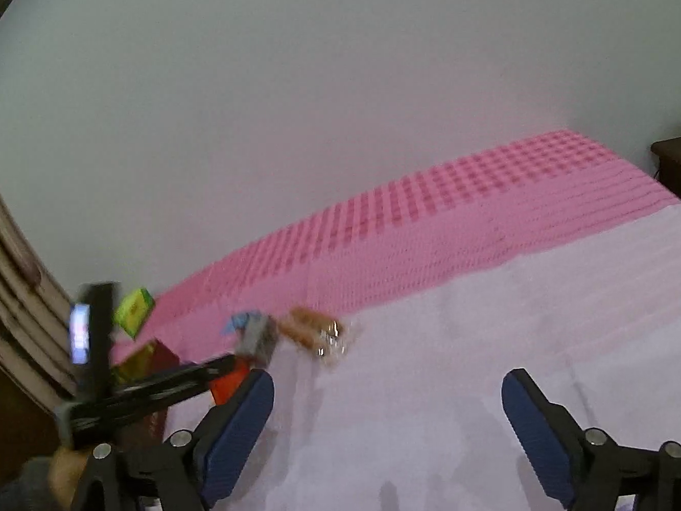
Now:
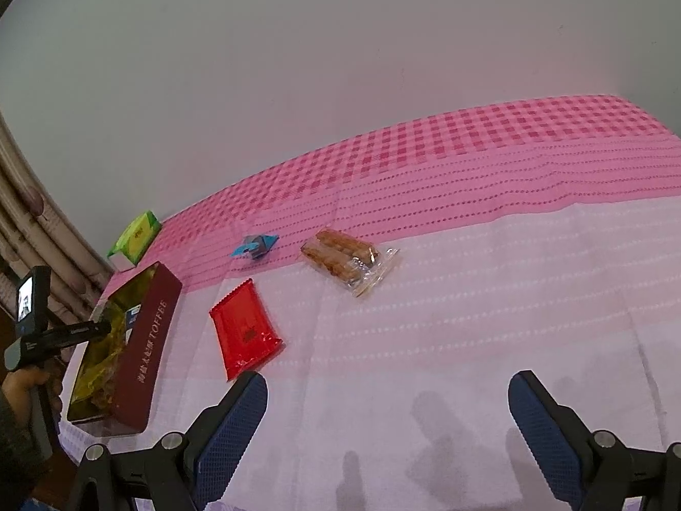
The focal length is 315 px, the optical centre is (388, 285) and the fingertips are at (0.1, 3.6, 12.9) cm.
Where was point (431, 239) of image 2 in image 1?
[387, 308]
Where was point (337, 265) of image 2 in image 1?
[308, 338]
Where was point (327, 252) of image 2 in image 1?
[300, 327]
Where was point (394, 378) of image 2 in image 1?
[362, 432]
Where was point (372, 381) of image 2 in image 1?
[344, 436]
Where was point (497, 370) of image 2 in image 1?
[447, 418]
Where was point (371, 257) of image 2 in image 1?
[336, 330]
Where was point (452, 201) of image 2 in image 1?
[406, 269]
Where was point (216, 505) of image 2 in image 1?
out of view
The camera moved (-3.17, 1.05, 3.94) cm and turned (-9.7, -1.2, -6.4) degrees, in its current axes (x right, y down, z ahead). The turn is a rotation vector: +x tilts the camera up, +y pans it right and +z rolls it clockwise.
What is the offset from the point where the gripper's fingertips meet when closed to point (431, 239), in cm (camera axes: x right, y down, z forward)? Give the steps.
Same point in image 1: (387, 308)
Lens distortion: small
Corrected for the turn = (387, 308) rotated by (9.7, 1.2, 6.4) degrees = (394, 255)
Shift in x = 394 - 431 = -37 px
Pixels from centre = 394 - 388 = 6 px
Depth = (focal length * move right - pixels from centre * move ahead) / shift = (315 * (-3.17) - 6 * 3.94) / (-37) = (-998.55 - 23.64) / (-37) = -1022.19 / (-37) = 27.6 cm
Right of the camera = (x - centre x) * depth / focal length = (431 - 388) * 27.6 / 315 = 3.8 cm
Down from the camera = (y - centre y) * depth / focal length = (239 - 285) * 27.6 / 315 = -4.0 cm
Offset = (right, down, depth) - fingertips = (3.8, -4.0, 27.6) - (0.1, 3.6, 12.9) = (3.7, -7.6, 14.7) cm
Would the fingertips close on that exact spot? no
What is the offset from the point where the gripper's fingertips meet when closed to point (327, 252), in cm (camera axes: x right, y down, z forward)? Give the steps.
Same point in image 1: (300, 327)
Lens distortion: too large to triangulate
Depth by eye: about 28.8 cm
Right of the camera = (x - centre x) * depth / focal length = (327 - 388) * 28.8 / 315 = -5.6 cm
Down from the camera = (y - centre y) * depth / focal length = (252 - 285) * 28.8 / 315 = -3.0 cm
Offset = (right, down, depth) - fingertips = (-5.6, -3.0, 28.8) - (0.1, 3.6, 12.9) = (-5.7, -6.6, 15.9) cm
Would the fingertips close on that exact spot? no
